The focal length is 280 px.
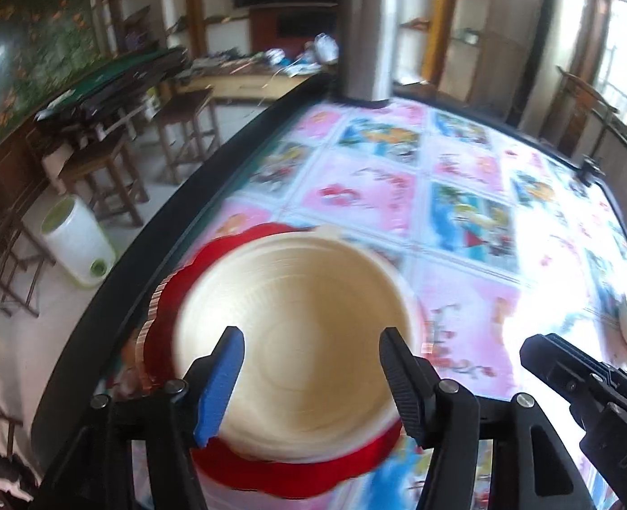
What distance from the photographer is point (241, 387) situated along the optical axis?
168 millimetres

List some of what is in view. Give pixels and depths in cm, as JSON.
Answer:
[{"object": "cream bowl", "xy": [297, 337], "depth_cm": 19.4}]

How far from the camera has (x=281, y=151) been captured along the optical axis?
377 millimetres

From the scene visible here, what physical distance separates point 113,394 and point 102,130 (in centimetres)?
179.3

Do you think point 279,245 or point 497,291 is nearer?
point 279,245

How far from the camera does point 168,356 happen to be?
16.2cm

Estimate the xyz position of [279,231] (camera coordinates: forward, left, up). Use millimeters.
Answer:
(226, 28, 20)

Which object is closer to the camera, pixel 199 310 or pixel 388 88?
pixel 199 310

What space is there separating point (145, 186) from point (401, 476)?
1859 millimetres

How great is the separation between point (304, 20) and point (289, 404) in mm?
2579

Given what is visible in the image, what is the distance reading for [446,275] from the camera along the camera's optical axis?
0.855ft

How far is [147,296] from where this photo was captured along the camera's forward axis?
0.776ft

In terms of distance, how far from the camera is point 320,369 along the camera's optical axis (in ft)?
0.593

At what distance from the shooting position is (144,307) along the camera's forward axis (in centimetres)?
23.0

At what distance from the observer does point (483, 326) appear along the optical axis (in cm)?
22.6

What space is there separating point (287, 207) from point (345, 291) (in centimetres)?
15.0

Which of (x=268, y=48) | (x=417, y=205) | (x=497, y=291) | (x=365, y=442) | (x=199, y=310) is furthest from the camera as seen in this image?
(x=268, y=48)

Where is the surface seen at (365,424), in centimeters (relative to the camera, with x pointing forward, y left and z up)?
(12.5, -2.7, -8.9)
